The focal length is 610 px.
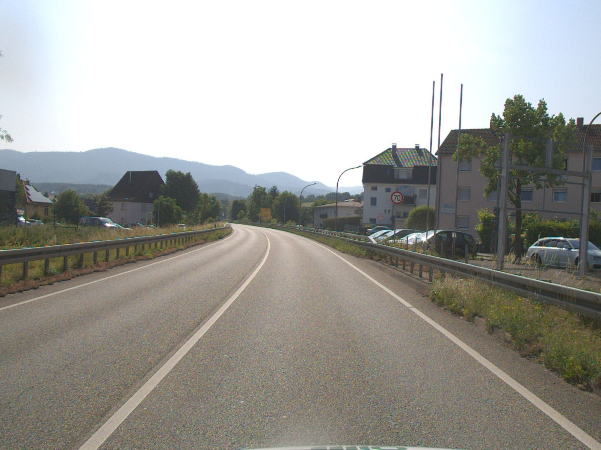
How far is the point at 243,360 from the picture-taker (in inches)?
266

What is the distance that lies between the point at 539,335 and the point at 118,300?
26.0 feet

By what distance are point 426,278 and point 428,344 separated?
1063 cm

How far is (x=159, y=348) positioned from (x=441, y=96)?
2209 cm

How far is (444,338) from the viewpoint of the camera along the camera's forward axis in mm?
8089

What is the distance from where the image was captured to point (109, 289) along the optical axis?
13.9 metres

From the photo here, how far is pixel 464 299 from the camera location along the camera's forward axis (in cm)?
1053

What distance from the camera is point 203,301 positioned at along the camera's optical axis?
11784 millimetres

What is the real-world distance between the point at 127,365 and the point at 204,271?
12439 mm

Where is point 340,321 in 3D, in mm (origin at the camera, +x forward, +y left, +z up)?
(9453, -622, -1446)

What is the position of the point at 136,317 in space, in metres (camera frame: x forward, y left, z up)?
(9.86, 2.63, -1.41)

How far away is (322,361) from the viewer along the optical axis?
6.74 m

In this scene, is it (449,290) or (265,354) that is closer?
(265,354)

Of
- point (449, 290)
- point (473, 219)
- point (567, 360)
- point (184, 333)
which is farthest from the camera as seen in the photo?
point (473, 219)

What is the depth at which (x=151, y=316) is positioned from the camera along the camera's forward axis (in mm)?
9969

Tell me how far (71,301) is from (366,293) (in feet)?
19.8

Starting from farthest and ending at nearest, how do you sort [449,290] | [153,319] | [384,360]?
1. [449,290]
2. [153,319]
3. [384,360]

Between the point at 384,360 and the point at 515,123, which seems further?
the point at 515,123

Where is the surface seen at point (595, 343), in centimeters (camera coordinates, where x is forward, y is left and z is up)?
(624, -309, -119)

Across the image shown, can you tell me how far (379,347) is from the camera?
24.5 ft

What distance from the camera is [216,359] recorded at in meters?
6.82

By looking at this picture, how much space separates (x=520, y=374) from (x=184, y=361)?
3.60m

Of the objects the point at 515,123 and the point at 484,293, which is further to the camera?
the point at 515,123
